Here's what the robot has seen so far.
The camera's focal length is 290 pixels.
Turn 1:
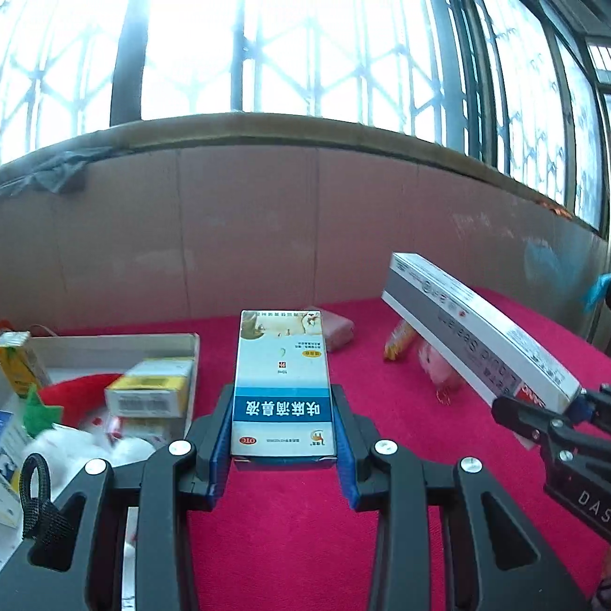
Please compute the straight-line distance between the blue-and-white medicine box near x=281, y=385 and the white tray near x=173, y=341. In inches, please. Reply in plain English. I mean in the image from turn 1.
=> The white tray near x=173, y=341 lies at a distance from the blue-and-white medicine box near x=281, y=385 of about 8.5 inches.
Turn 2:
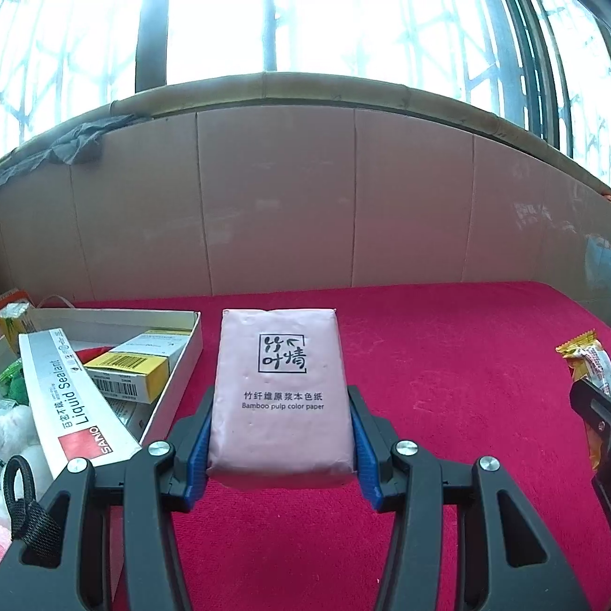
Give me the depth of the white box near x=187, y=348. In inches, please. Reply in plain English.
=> The camera is separated from the white box near x=187, y=348 by 8.4 inches.
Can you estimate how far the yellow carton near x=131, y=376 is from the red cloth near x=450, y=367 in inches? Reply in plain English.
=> Measured point to point, the red cloth near x=450, y=367 and the yellow carton near x=131, y=376 are 10.1 inches apart.
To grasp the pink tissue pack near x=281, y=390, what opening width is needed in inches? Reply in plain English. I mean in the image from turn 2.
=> Measured across, the pink tissue pack near x=281, y=390 comes to 1.7 inches.
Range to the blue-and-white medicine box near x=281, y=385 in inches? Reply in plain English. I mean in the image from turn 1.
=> From where the picture was taken, the blue-and-white medicine box near x=281, y=385 is about 4.1 inches away.
